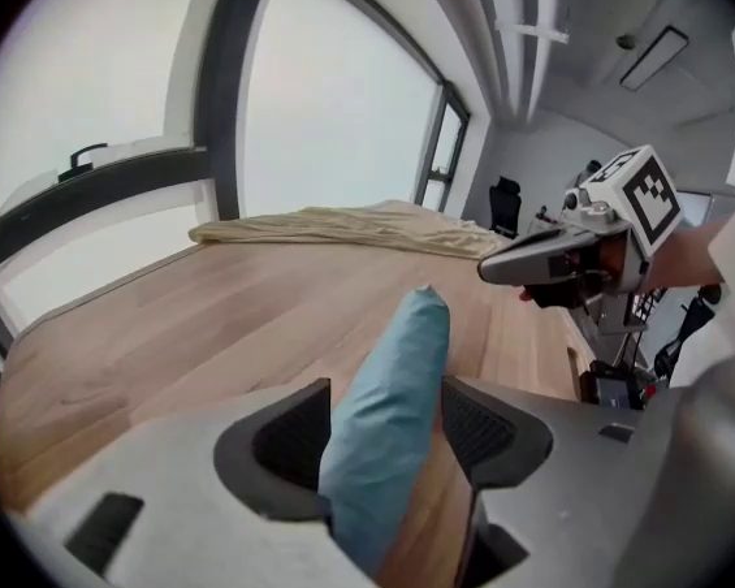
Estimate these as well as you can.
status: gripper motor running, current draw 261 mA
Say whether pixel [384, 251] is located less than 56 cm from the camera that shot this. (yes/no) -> yes
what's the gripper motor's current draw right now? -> the gripper motor is drawing 261 mA.
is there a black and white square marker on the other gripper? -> yes, there is
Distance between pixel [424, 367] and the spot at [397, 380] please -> about 2.5 cm
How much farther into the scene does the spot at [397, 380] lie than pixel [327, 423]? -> about 3.8 cm
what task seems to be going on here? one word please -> folding
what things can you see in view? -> a wooden table, a light blue cloth-like bundle, a crumpled beige cloth, two grippers, big windows and a black office chair.
